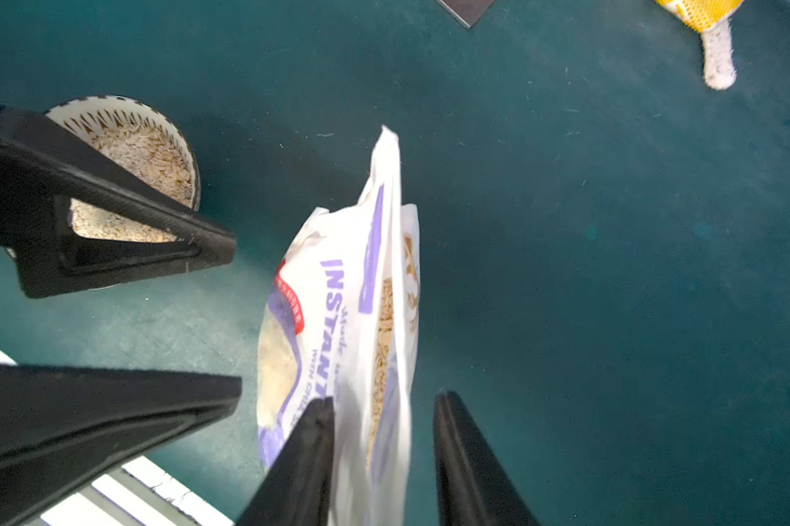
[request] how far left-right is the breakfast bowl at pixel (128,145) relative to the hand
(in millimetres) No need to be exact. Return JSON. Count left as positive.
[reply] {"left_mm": 164}
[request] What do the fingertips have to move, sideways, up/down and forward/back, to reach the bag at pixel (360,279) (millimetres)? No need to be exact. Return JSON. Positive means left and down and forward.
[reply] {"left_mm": 4, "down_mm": -29, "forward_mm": 24}
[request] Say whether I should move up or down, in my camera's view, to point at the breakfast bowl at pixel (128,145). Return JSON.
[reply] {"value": "up"}
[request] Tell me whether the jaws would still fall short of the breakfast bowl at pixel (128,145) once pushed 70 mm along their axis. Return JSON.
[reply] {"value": true}
